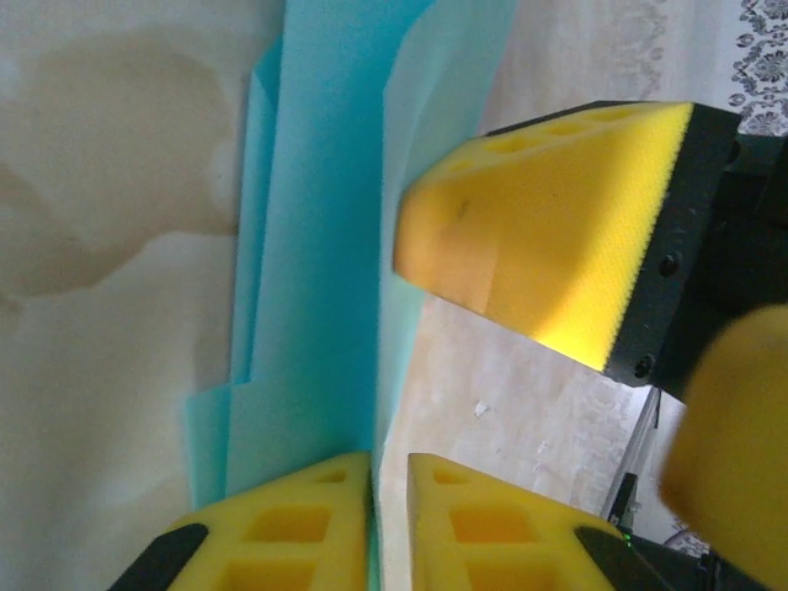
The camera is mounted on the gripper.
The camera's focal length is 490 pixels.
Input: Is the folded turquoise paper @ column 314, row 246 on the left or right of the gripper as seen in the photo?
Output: Left.
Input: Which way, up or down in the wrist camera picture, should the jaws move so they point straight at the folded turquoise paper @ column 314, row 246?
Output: Up.
